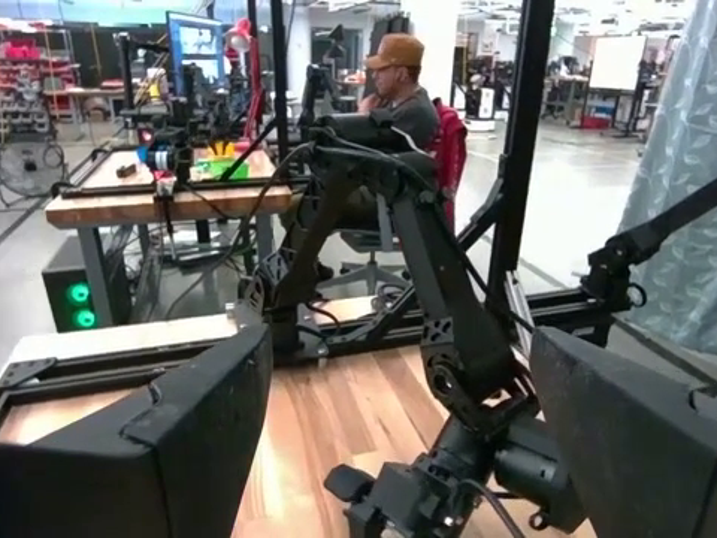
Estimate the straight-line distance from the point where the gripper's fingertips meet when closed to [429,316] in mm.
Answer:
332

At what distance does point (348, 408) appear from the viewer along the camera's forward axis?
642 millimetres

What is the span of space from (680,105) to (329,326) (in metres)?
1.94

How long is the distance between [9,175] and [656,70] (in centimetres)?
642.7

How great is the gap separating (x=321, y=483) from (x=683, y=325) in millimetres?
2406

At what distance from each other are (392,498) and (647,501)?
13.99 inches

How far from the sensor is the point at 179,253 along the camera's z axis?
8.985 feet

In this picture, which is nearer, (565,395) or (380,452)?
(565,395)

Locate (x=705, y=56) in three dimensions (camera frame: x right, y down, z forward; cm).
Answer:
(134.2, -82.3, 185.0)

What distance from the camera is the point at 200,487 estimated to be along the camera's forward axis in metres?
0.07

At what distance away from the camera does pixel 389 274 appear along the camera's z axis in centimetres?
268.0

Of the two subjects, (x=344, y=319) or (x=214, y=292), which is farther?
(x=214, y=292)

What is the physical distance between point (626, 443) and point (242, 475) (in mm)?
66

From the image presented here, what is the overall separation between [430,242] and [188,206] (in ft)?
4.57

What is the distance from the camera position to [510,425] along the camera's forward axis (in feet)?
1.37

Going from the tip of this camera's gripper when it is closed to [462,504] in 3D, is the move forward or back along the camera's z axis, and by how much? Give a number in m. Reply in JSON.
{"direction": "forward", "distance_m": 0.289}

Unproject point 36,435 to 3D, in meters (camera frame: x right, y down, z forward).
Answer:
(-0.393, 0.204, 0.585)

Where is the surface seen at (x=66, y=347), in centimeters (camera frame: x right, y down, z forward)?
(-45.3, 12.2, 74.5)

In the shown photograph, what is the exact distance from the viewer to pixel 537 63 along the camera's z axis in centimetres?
65.7

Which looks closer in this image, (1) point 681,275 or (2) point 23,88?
(1) point 681,275

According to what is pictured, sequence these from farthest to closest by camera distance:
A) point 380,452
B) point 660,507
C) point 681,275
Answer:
point 681,275, point 380,452, point 660,507

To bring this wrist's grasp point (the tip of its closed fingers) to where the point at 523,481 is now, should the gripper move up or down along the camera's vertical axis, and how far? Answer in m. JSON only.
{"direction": "down", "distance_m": 0.153}

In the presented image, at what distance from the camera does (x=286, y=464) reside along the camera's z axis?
55.2cm

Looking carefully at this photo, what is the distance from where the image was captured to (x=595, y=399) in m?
0.08

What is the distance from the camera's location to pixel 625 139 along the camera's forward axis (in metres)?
5.61

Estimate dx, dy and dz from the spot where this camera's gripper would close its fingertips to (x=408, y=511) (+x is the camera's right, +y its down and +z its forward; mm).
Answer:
(29, 170, 265)

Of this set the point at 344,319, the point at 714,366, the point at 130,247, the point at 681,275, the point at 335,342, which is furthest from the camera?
the point at 130,247
